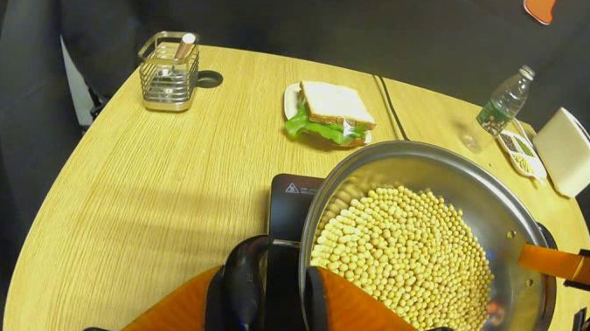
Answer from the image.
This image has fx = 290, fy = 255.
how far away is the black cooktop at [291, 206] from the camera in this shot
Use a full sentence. The black cooktop at [291, 206] appears at a camera distance of 0.260 m.
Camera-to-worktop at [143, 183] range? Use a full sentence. Measured from the camera, the worktop at [143, 183] is 0.287 m away.
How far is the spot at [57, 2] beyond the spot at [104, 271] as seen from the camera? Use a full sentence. From the viewpoint, the spot at [57, 2] is farther than the spot at [104, 271] by approximately 0.189 m.
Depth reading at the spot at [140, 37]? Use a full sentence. The range from the camera to the spot at [140, 37] is 0.583 m.
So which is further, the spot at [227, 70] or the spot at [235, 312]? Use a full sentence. Looking at the spot at [227, 70] and the spot at [235, 312], the one further back is the spot at [227, 70].
